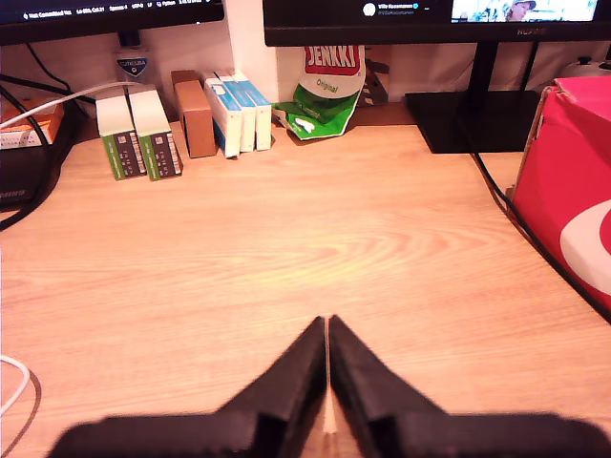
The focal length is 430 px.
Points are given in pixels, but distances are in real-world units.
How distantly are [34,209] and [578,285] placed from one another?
1.520 ft

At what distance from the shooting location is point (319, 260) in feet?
1.122

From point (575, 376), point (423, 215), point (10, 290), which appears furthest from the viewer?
point (423, 215)

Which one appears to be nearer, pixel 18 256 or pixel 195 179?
pixel 18 256

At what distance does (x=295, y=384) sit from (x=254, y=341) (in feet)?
0.643

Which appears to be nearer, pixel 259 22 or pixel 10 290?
pixel 10 290

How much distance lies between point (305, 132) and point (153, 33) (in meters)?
0.220

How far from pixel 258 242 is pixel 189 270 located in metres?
0.060

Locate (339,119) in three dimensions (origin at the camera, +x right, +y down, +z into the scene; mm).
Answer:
(29, -146, 534)

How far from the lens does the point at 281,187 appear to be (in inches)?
17.07

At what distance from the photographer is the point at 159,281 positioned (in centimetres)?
32.5

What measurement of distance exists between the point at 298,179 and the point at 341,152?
0.079 metres

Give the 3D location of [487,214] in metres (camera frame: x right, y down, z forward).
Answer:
(0.155, -0.021, 0.392)

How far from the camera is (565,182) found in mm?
315

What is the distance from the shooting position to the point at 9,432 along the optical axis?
0.759ft

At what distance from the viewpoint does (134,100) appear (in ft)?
1.596

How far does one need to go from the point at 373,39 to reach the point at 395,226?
21.0 cm

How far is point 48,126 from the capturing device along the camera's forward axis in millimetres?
464

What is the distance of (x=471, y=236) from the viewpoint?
0.365 metres

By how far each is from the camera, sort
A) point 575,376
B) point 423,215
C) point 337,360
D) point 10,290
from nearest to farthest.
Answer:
1. point 337,360
2. point 575,376
3. point 10,290
4. point 423,215

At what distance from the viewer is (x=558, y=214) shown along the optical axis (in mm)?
326

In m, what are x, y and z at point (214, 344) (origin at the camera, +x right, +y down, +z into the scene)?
(-0.065, 0.069, 0.277)

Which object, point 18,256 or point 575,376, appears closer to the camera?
point 575,376
